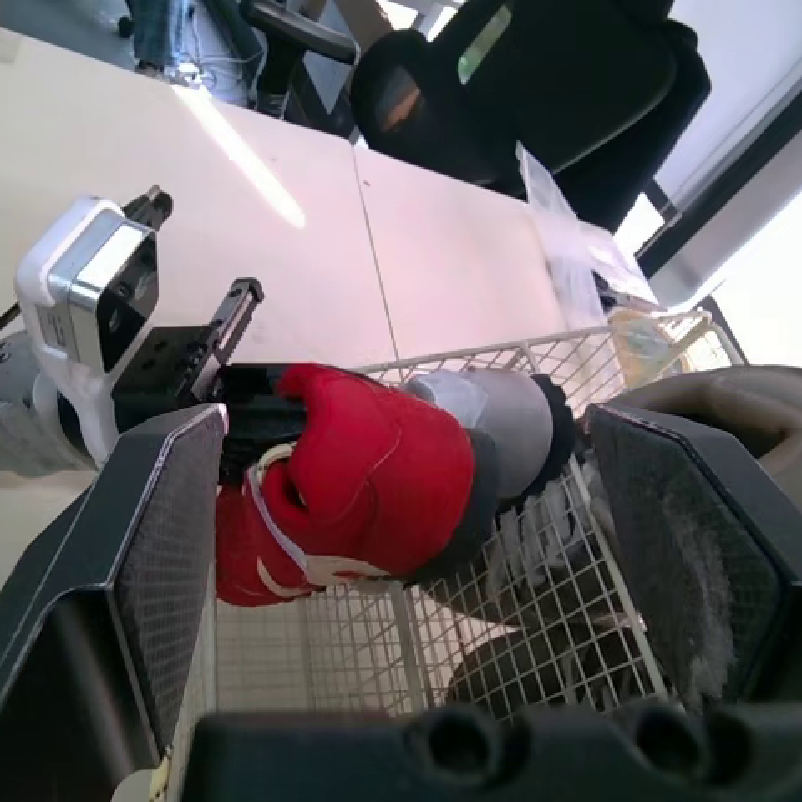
Query: Looking at the picture, what's the actual width of the red shoe?
(1) 15 cm (2) 2 cm (3) 8 cm (4) 4 cm
Result: (3) 8 cm
